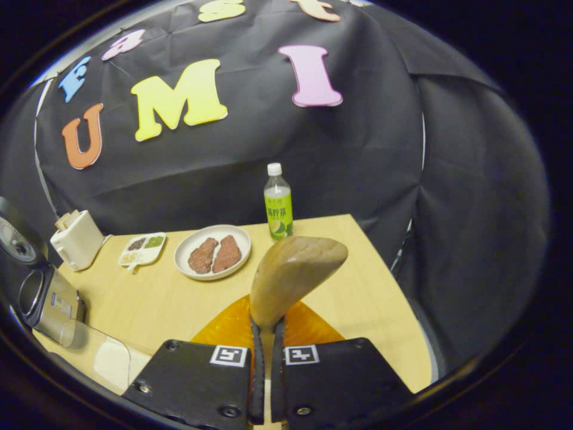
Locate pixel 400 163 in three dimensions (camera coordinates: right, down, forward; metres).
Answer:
(0.463, -0.231, 0.634)

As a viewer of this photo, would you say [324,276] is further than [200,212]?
No

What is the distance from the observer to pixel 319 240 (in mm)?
81

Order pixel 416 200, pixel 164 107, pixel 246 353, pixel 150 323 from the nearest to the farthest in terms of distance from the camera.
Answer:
pixel 246 353
pixel 150 323
pixel 164 107
pixel 416 200

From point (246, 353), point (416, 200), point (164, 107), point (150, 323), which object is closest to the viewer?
point (246, 353)

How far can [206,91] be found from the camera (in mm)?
470

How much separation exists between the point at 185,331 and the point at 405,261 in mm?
973

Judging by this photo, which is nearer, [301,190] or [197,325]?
[197,325]

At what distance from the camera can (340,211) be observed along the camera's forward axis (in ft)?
2.364

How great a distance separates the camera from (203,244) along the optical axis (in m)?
0.471

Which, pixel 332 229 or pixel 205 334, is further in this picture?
pixel 332 229

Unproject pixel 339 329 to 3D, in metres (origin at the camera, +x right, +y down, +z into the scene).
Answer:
(0.095, 0.208, 0.248)

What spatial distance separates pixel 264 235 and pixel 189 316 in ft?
0.998

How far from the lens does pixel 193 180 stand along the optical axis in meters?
0.593

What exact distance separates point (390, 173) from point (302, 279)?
2.435ft

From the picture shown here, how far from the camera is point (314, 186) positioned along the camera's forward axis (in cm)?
66.3

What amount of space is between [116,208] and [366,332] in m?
0.944

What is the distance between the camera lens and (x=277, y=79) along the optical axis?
475mm

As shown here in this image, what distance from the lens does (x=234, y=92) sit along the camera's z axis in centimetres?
48.6

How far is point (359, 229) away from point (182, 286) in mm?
473

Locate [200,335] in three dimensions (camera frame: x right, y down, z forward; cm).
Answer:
(-4.2, 7.3, 7.3)

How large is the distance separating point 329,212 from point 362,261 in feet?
1.152

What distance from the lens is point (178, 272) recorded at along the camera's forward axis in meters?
0.389
